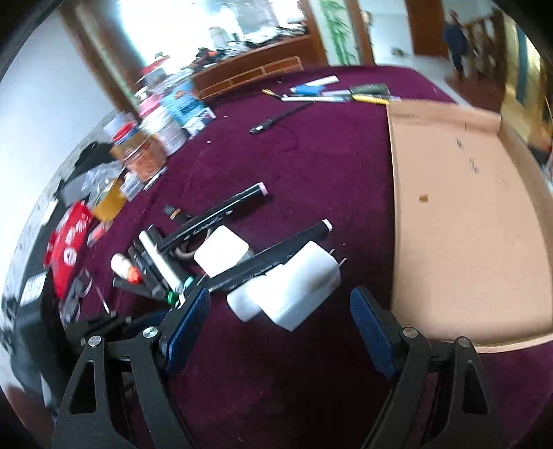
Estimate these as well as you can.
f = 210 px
Please tell me the depth of the surface at (x=394, y=235) as seen from the camera. (in centimetres) A rough figure will do. Just the number. -> 17
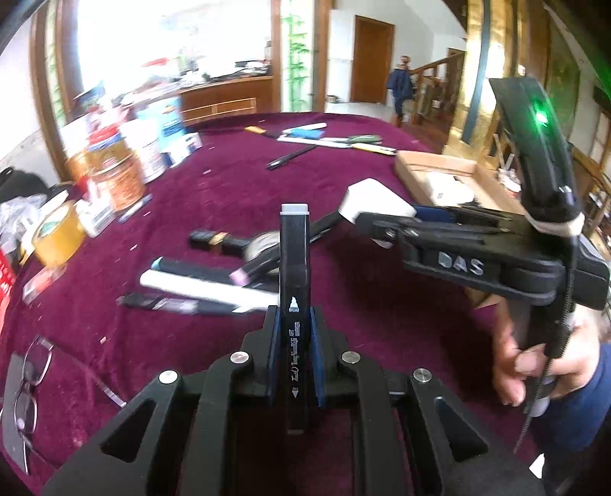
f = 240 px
Please tell me the depth of the surface at (x=222, y=170) as seen from the camera. (in centimetres) A rough figure will do. Just the number. -> 37
